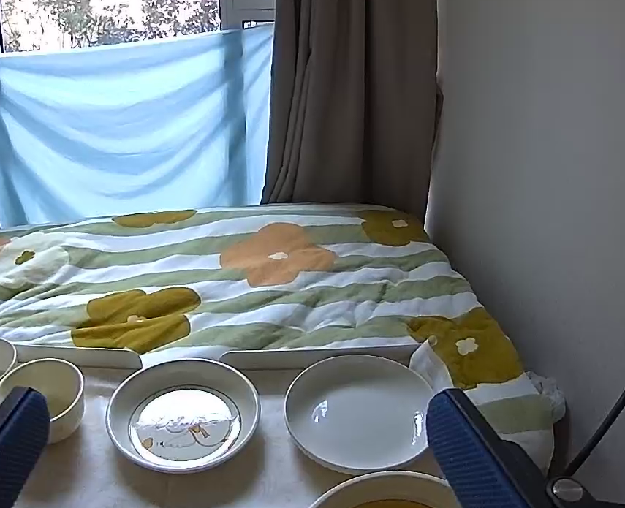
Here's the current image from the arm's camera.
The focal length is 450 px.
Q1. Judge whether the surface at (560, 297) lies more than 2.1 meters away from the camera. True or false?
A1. false

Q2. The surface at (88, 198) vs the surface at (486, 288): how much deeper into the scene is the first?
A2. About 0.29 meters further away.

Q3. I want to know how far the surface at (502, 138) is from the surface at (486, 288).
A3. It comes to 0.44 meters.

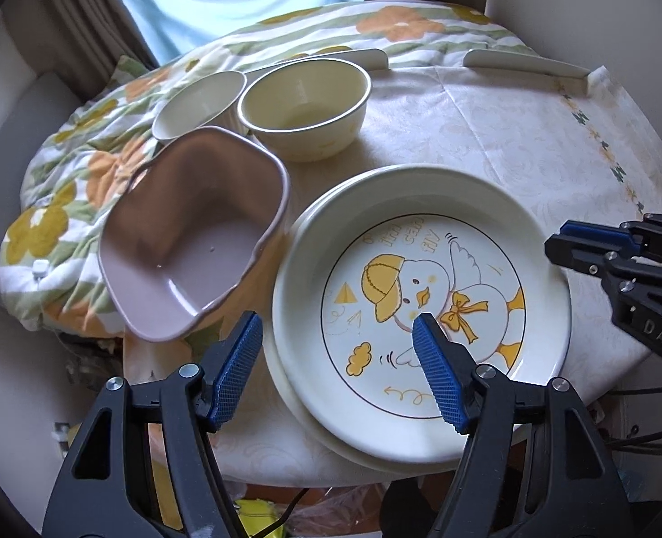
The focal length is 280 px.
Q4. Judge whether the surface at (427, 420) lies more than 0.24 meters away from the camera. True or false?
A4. false

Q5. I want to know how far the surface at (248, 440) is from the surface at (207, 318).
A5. It comes to 0.10 meters.

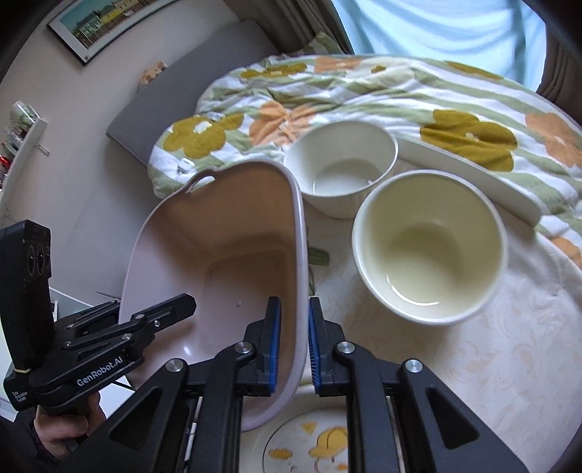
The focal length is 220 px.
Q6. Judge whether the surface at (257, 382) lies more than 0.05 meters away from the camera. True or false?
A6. true

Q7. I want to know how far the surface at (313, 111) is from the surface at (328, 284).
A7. It comes to 0.65 meters.

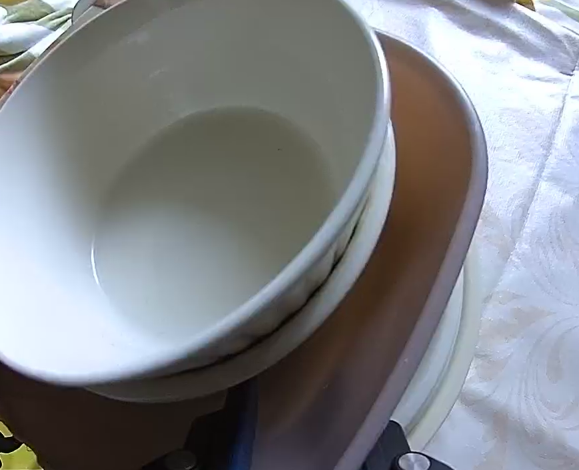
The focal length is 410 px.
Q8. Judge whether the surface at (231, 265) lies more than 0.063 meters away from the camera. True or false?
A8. true

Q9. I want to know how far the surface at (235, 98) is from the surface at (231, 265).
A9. It comes to 0.07 meters.

